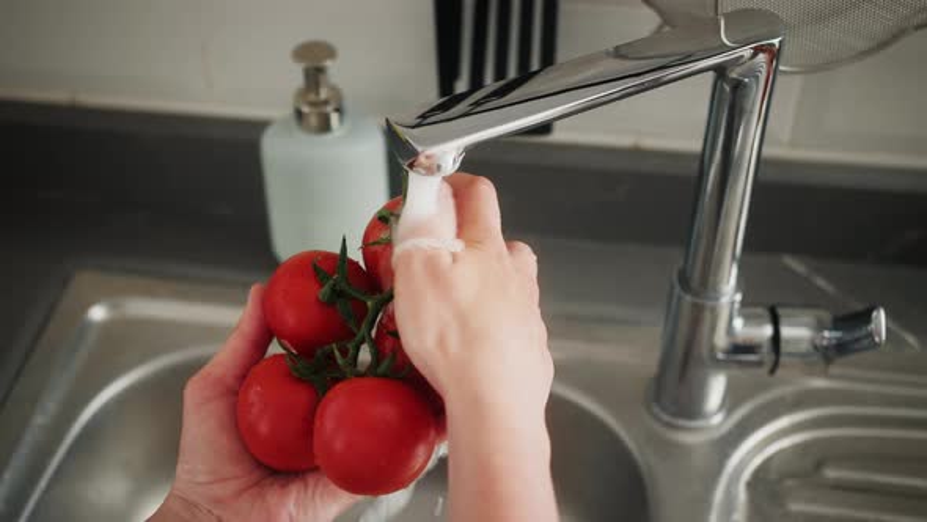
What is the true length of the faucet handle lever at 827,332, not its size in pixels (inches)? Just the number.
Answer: 2.7
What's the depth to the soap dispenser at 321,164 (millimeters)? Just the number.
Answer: 1055
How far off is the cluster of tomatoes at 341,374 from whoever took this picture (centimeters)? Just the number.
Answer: 83.9
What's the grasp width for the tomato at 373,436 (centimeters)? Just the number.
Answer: 6.2
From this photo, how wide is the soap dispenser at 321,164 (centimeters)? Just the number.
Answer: 8.6
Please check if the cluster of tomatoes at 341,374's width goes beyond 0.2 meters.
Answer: No.
